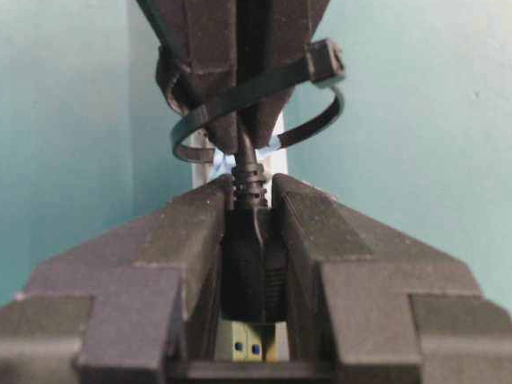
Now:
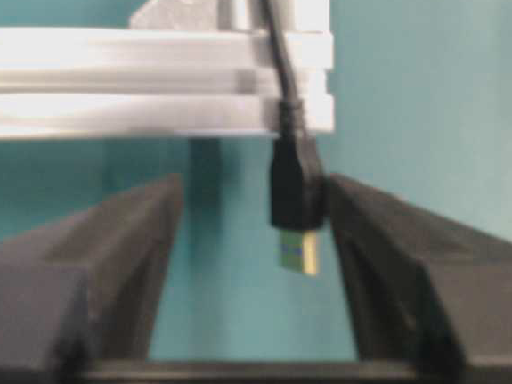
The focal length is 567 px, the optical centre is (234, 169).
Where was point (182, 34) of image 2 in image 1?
out of view
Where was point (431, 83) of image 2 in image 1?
out of view
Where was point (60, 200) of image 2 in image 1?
out of view
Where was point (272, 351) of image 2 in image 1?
out of view
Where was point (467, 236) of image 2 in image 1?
on the gripper
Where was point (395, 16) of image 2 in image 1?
out of view
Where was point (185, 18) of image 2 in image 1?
out of view
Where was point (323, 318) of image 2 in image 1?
out of view
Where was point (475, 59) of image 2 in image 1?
out of view
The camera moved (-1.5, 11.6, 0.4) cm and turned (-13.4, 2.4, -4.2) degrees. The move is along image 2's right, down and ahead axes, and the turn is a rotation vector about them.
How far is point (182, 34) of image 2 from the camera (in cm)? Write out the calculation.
Match in image 1: out of view, so can't triangulate
Estimated depth ≈ 16.3 cm
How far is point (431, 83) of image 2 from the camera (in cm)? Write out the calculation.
Match in image 1: out of view, so can't triangulate
Estimated depth ≈ 20.1 cm
